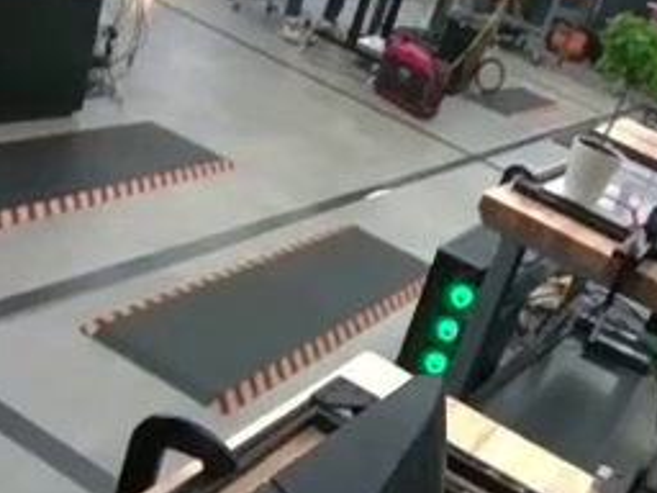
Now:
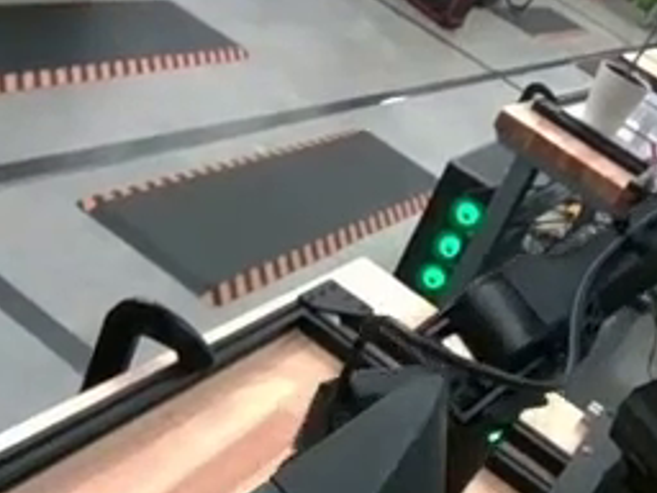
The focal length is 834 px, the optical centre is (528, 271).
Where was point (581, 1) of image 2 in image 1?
[549, 77]
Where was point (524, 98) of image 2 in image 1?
[504, 180]
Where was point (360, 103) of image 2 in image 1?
[346, 200]
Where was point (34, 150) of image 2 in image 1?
[34, 280]
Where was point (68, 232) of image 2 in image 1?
[72, 357]
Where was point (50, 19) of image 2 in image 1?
[39, 153]
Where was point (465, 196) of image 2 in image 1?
[458, 280]
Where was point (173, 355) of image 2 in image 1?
[198, 464]
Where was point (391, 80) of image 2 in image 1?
[374, 174]
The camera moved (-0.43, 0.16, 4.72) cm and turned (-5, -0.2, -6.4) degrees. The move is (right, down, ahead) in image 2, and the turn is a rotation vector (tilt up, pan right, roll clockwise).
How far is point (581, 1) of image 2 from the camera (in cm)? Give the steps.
Same point in image 1: (549, 77)
Lens distortion: small
Without the rotation = (549, 77) rotated by (5, 0.2, 6.4) degrees = (579, 2)
Parallax in x = 579 - 581 = -2 px, too small to triangulate
Depth ≈ 605.1 cm
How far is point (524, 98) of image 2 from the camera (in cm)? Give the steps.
Same point in image 1: (504, 180)
Lens distortion: small
Without the rotation = (504, 180) rotated by (5, 0.2, 6.4) degrees = (521, 104)
Parallax in y = 104 - 98 = 6 px, too small to triangulate
Depth ≈ 200.3 cm
